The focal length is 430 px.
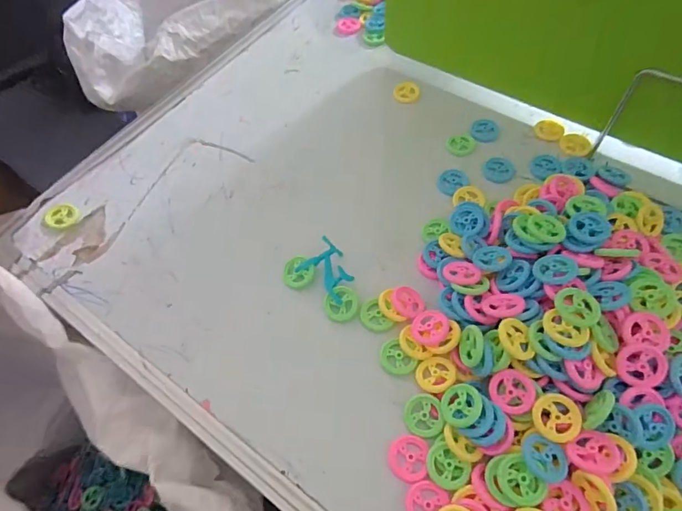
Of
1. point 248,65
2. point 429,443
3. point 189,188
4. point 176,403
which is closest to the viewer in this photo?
point 429,443

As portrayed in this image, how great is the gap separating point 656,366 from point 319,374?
23.6 cm

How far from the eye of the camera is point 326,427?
0.33 metres

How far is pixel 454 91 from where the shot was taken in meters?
0.49

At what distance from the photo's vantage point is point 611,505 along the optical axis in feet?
0.84

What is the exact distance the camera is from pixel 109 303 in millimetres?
387

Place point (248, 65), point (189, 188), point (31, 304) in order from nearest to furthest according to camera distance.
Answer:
point (31, 304), point (189, 188), point (248, 65)

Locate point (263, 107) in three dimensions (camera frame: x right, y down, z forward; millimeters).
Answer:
(-90, -172, 505)

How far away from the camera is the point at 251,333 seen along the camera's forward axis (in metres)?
0.36

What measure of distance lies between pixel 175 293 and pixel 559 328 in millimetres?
311

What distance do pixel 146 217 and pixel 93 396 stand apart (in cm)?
17.1

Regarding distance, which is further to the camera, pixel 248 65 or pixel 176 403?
pixel 248 65

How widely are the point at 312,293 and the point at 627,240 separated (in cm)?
26.5

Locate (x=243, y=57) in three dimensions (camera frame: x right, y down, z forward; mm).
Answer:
(-124, -254, 557)

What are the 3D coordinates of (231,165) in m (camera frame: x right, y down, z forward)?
(-0.117, -0.096, 0.463)

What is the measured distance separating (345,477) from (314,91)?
1.351ft

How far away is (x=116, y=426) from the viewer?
366 millimetres

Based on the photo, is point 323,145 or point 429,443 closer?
point 429,443

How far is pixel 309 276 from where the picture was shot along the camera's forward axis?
379 mm

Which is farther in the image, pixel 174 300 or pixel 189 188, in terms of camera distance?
pixel 189 188

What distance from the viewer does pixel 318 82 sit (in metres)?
0.53

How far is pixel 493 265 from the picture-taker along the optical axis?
1.144 ft

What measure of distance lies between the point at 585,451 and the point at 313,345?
0.20 metres
